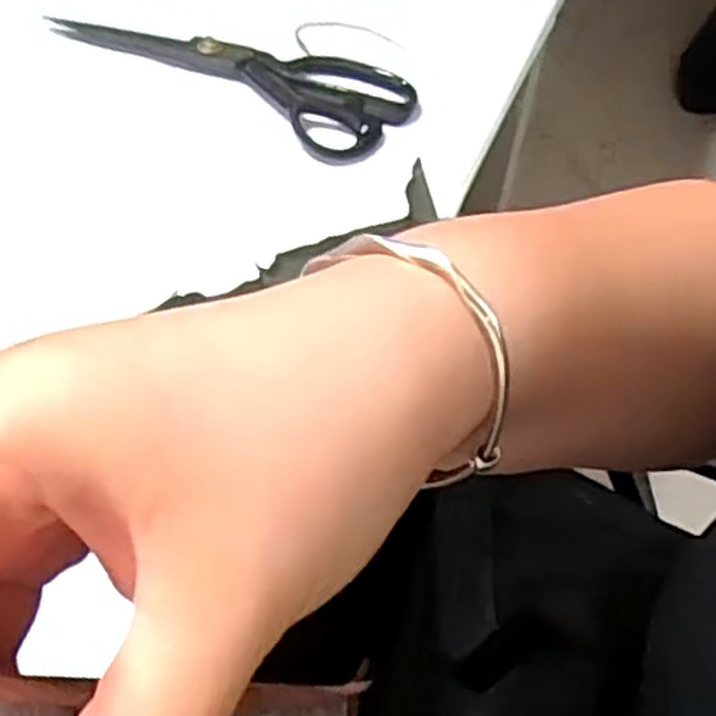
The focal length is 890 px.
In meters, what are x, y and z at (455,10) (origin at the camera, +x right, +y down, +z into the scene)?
(0.089, -0.317, 0.809)

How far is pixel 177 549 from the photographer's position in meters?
0.150

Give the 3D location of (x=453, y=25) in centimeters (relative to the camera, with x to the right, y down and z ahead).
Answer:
(8.9, -31.0, 82.5)

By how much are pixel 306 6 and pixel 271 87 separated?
0.299 m

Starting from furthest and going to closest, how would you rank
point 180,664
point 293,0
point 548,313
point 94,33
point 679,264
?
point 293,0
point 94,33
point 679,264
point 548,313
point 180,664

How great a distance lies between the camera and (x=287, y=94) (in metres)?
0.542

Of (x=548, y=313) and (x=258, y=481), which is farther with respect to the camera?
(x=548, y=313)

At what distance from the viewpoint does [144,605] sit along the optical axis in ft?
0.486

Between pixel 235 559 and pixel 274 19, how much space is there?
0.740 metres

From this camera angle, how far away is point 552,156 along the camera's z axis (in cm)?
157.1

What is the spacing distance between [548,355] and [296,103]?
36.1 cm

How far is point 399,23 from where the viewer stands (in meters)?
0.819

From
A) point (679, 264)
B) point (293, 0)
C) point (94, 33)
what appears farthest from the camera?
point (293, 0)

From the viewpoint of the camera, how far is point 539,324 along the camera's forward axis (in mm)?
216

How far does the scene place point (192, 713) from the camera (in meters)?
0.146

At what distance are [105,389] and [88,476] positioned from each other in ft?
0.048

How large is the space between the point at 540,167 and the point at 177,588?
1.521 m

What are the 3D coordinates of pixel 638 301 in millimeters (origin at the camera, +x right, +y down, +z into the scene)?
(84, -17, 267)

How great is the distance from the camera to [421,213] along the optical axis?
0.494m

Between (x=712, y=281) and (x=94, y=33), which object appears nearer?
(x=712, y=281)

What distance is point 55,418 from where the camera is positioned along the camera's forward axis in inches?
5.78

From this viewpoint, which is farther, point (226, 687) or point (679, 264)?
point (679, 264)

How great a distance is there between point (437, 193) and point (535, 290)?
0.880 m
